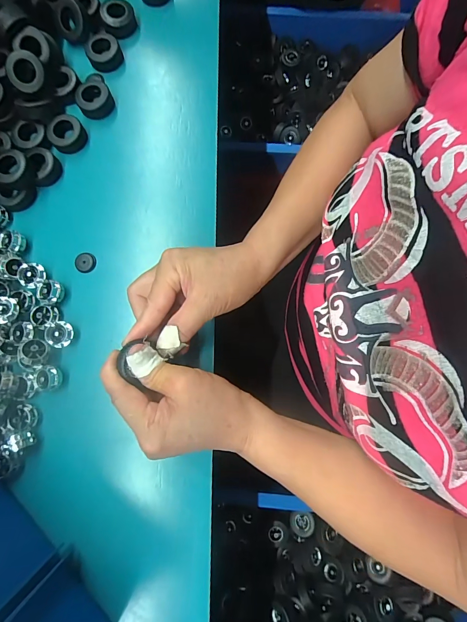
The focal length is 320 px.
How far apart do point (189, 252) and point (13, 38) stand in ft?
1.100

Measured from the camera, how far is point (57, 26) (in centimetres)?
38.6

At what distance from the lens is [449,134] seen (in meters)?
0.163

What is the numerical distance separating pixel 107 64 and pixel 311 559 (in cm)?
70.0

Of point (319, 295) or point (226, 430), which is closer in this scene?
point (226, 430)

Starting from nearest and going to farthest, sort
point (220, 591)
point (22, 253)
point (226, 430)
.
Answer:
point (226, 430) → point (22, 253) → point (220, 591)

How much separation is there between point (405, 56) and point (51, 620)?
0.466 meters

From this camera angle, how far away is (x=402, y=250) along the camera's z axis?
188 millimetres

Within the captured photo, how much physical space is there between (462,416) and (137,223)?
318mm

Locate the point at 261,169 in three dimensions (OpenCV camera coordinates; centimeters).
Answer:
(5.0, -25.0, 56.6)

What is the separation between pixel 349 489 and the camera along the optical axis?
23.0 cm

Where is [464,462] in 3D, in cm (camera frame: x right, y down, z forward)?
(12.1, 8.0, 16.7)

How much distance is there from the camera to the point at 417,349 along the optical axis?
18.5 cm

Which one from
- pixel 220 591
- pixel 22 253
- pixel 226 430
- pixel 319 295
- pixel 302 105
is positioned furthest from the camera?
pixel 302 105

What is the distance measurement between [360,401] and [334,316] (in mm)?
66

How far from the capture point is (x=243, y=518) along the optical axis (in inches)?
18.64

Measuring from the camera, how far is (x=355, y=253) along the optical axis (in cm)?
22.8

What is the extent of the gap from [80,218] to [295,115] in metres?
0.435

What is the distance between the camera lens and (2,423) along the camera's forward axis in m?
0.297

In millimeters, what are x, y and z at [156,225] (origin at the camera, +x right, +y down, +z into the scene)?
(-82, -90, 337)

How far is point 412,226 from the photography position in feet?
0.599

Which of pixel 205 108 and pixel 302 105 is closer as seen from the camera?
pixel 205 108

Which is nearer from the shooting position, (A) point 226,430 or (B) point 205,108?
(A) point 226,430
